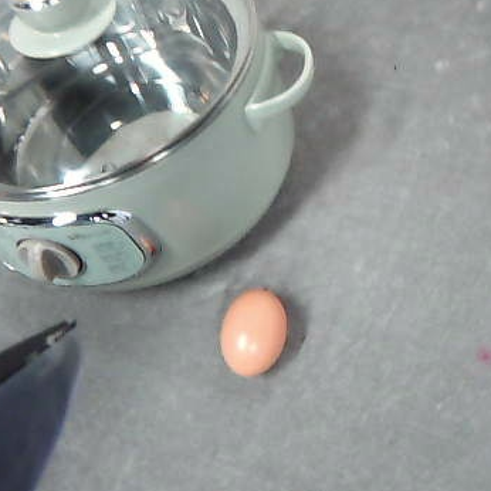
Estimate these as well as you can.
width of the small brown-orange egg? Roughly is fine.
The width of the small brown-orange egg is 4 cm.
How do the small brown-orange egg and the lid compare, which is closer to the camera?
In this photo, of the small brown-orange egg and the lid, the one closer to the camera is the small brown-orange egg.
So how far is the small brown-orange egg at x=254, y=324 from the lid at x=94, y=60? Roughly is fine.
The small brown-orange egg at x=254, y=324 and the lid at x=94, y=60 are 25 cm apart.
